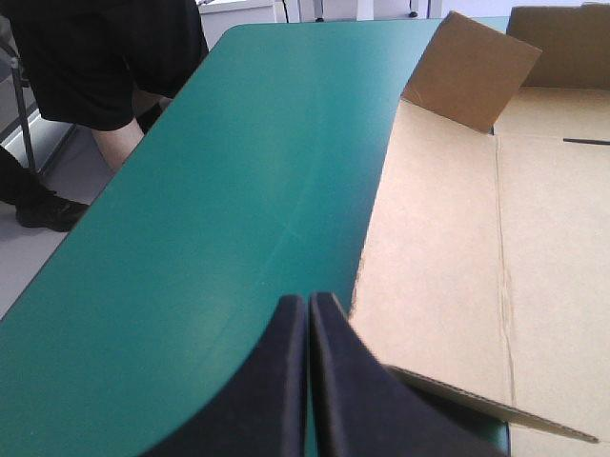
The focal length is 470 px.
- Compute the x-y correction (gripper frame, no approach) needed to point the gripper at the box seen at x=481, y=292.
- The in-plane displacement from the gripper axis to the box seen at x=481, y=292 amounts to 4.9in to the right and 3.9in down.
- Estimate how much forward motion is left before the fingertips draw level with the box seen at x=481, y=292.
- Measured along the approach axis, the fingertips are short of the box seen at x=481, y=292 by 7.1in.
